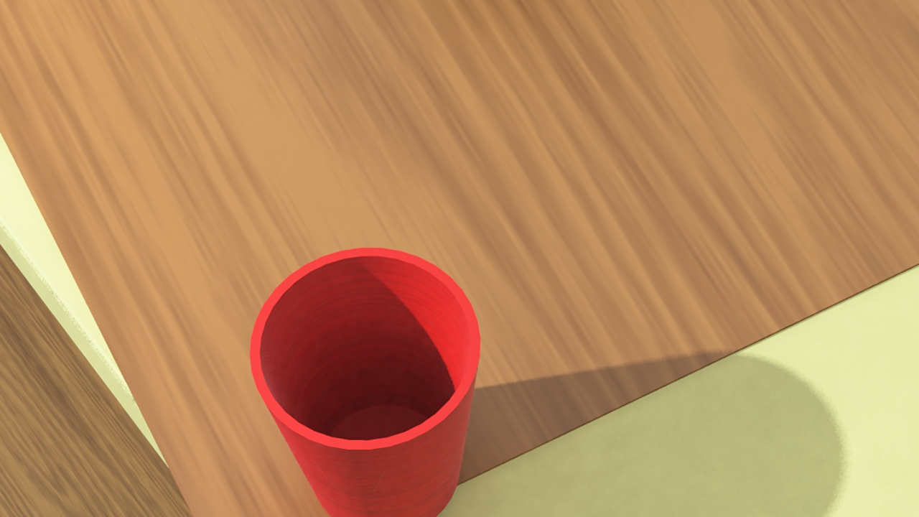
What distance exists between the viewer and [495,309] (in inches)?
34.38

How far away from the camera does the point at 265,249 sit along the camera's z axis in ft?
2.92

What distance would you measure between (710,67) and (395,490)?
0.21 meters

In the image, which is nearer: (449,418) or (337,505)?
(449,418)

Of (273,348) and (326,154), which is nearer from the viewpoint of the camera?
(273,348)

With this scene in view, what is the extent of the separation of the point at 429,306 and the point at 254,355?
0.194ft

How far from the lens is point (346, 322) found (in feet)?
2.67

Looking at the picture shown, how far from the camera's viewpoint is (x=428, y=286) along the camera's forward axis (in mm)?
794

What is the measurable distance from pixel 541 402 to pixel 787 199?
114 millimetres

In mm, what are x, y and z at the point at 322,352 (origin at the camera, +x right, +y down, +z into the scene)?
(-43, 29, 819)

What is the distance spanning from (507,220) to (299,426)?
156mm

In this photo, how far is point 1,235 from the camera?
917 mm

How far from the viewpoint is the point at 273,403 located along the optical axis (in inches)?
30.21

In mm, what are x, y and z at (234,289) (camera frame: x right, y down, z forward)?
(-76, 10, 883)

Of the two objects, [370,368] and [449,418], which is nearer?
[449,418]

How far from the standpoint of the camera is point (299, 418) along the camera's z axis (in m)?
0.82

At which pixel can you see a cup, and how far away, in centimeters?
[370,379], 84.1 centimeters

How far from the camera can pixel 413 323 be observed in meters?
0.81
